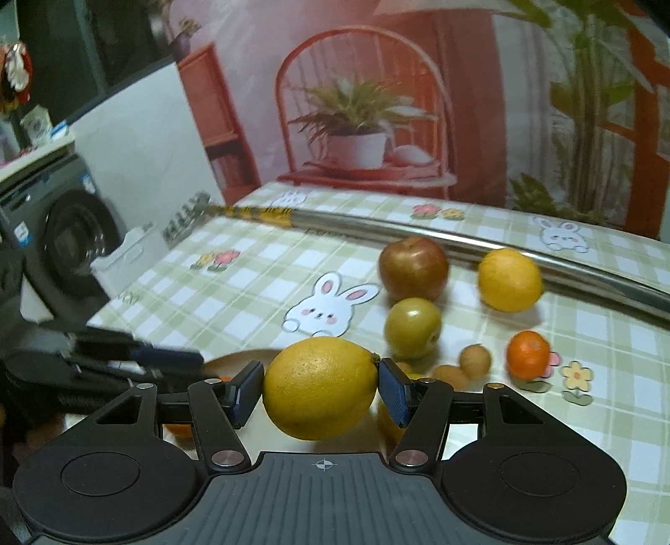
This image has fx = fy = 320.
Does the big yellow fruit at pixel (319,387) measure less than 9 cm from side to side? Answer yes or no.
yes
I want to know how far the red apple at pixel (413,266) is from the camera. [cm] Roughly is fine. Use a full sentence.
The camera is separated from the red apple at pixel (413,266) by 26 cm.
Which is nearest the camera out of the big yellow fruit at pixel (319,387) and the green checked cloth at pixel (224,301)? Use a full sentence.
In the depth comparison of the big yellow fruit at pixel (319,387) and the green checked cloth at pixel (224,301), the closer one is the big yellow fruit.
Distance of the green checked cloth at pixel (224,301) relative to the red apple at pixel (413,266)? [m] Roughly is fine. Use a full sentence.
The green checked cloth at pixel (224,301) lies at a distance from the red apple at pixel (413,266) of about 0.22 m.
